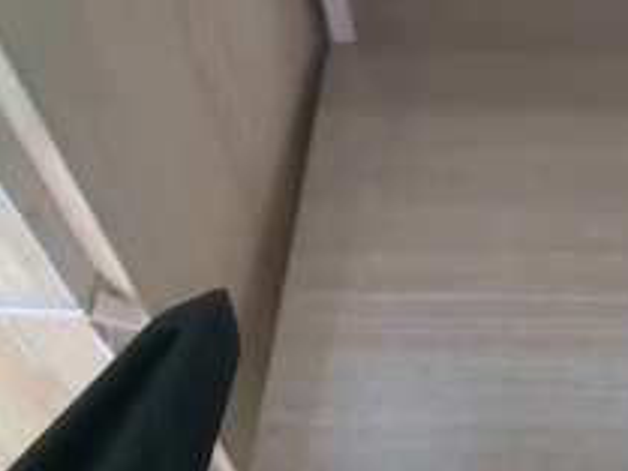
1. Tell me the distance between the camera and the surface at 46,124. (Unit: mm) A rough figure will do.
Roughly 354 mm.
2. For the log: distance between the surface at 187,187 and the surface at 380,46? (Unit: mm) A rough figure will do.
Roughly 220 mm.
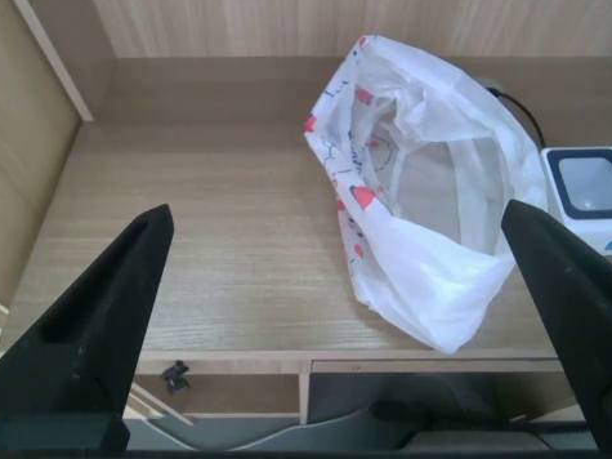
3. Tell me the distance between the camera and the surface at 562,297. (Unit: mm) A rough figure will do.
Roughly 100 mm.
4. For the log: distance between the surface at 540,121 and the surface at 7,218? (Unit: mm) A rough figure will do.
Roughly 693 mm.
